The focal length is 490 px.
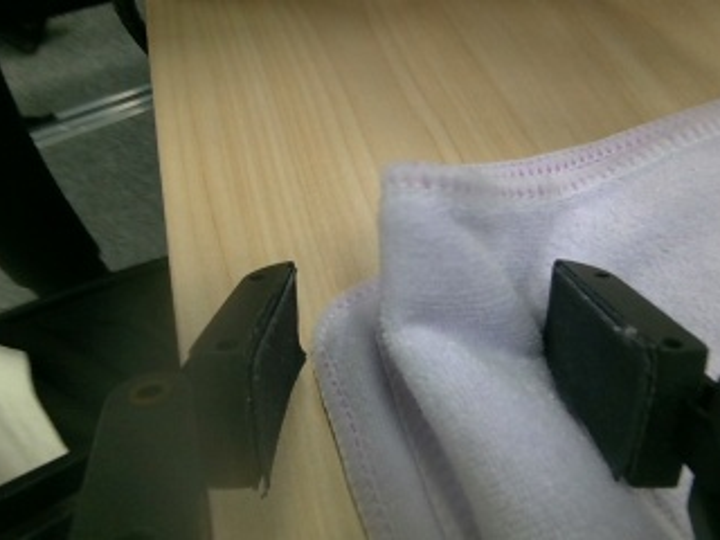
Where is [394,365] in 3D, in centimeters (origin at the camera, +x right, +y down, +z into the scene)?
(0.7, 1.8, 9.4)

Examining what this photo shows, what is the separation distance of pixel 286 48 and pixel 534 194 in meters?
0.11

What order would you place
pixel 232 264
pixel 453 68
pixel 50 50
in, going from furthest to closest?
pixel 50 50 > pixel 453 68 > pixel 232 264

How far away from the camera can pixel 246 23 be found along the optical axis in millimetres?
192

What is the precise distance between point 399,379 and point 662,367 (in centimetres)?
4.5

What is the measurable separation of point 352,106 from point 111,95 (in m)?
1.34

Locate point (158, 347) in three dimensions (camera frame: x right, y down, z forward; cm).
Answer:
(-9.6, 3.7, 23.7)

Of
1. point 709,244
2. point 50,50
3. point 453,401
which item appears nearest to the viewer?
point 453,401

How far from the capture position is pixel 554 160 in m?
0.13

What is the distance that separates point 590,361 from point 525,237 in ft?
0.14

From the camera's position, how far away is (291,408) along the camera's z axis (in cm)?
10.7

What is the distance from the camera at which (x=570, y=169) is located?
12.6cm

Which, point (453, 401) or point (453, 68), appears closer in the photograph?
point (453, 401)

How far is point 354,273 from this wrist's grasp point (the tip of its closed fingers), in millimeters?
26

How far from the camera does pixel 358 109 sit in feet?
0.53

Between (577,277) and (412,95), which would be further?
(412,95)

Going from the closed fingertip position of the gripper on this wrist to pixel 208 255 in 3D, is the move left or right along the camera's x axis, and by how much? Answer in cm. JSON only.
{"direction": "left", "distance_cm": 5.6}

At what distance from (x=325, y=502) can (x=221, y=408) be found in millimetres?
46

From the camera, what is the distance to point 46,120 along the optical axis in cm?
127.1

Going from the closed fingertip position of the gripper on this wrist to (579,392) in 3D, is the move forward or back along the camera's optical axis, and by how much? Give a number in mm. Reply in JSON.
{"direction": "back", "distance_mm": 27}

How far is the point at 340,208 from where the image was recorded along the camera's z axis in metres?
0.14

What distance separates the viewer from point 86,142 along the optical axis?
1206mm

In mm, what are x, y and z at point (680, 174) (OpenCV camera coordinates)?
(85, -25, 126)

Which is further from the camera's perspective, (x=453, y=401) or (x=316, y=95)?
(x=316, y=95)

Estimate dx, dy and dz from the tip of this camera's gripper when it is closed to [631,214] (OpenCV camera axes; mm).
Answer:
(55, -20, 8)

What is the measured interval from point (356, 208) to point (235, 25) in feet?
0.34

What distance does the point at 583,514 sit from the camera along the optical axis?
7.5 cm
